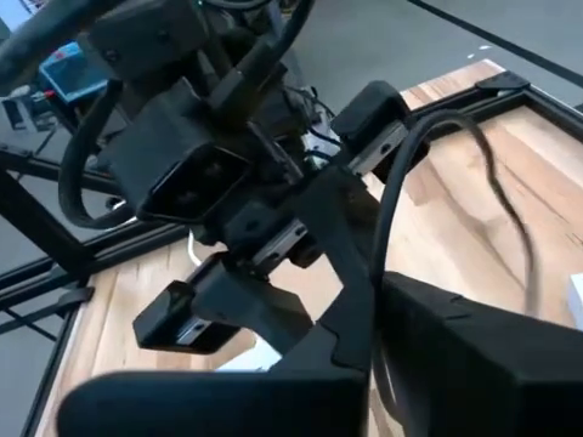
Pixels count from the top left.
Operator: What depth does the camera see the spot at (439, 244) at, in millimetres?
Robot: 437 millimetres
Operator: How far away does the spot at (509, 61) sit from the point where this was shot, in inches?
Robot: 83.2 inches
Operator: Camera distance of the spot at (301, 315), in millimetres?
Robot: 209 millimetres
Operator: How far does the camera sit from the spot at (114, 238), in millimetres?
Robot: 659 millimetres
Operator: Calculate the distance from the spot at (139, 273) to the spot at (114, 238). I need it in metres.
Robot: 0.095 metres
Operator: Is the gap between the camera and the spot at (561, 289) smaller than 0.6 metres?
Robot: Yes
